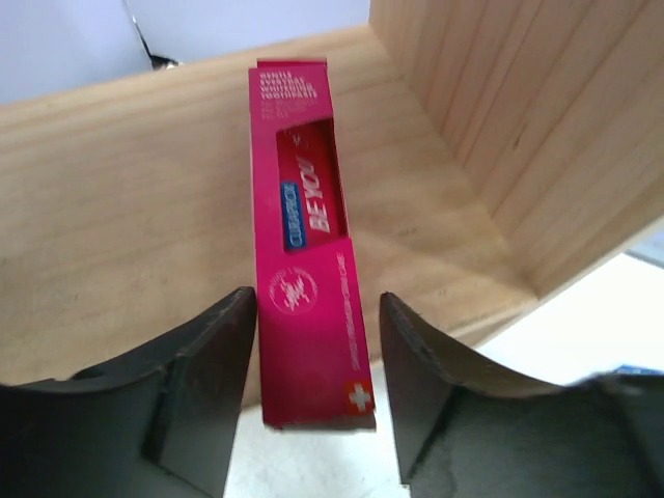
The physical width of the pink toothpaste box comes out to 3 centimeters.
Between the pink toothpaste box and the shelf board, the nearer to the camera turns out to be the pink toothpaste box.
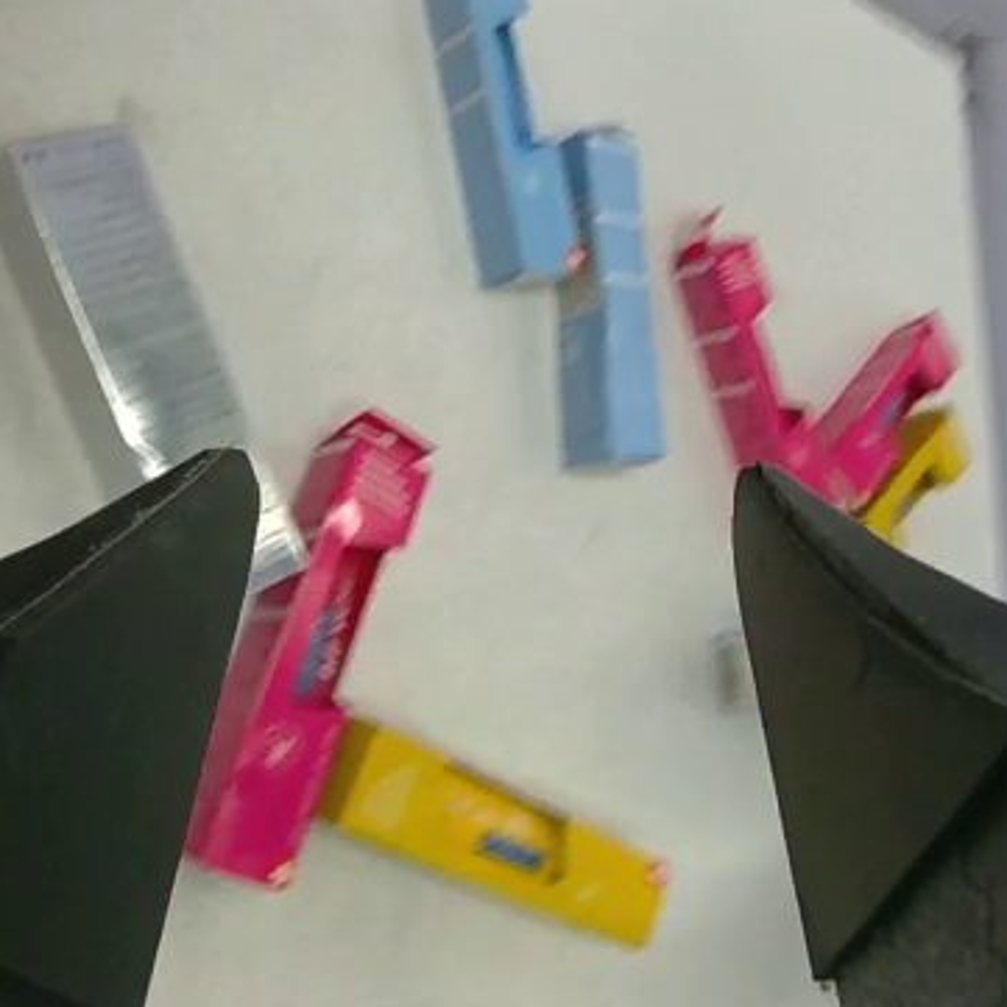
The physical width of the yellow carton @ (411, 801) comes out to 4 centimeters.
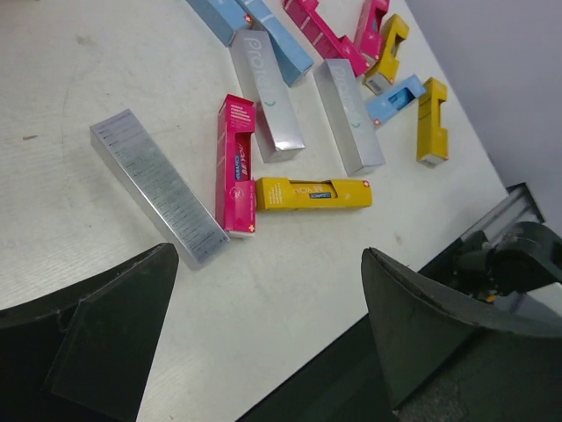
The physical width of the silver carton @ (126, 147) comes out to 5 centimeters.
